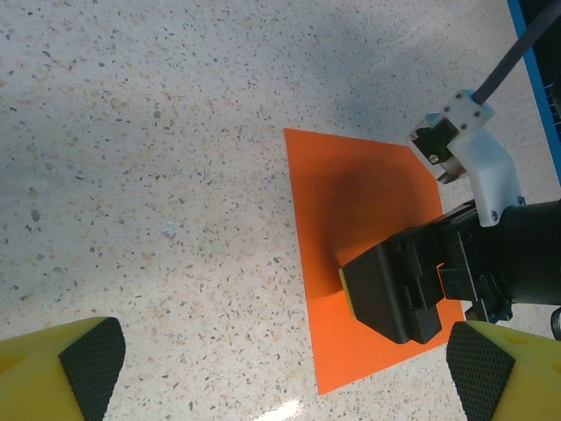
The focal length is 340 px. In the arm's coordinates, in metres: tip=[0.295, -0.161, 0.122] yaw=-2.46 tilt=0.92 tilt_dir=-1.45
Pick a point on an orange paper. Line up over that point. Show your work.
Orange paper: pixel (361, 190)
Where the gripper would land: (166, 320)
Offset right in the image ~ 0.154 m
Offset up in the image ~ 0.103 m
Image right, in the arm's axes = (cos(yaw), sin(yaw)) = (cos(-2.46), sin(-2.46)) = (-0.777, -0.630)
Image up, in the arm's axes = (-sin(yaw), cos(yaw)) = (0.630, -0.777)
Move = offset right * image right + offset up * image up = 0.154 * (-0.777, -0.630) + 0.103 * (0.630, -0.777) = (-0.055, -0.177) m
New position = tip + move = (0.295, -0.161) + (-0.055, -0.177) = (0.240, -0.338) m
Distance to move = sqrt((-0.055)**2 + (-0.177)**2) = 0.185 m
Already lined up (within 0.02 m)? 0.185 >= 0.02, so no
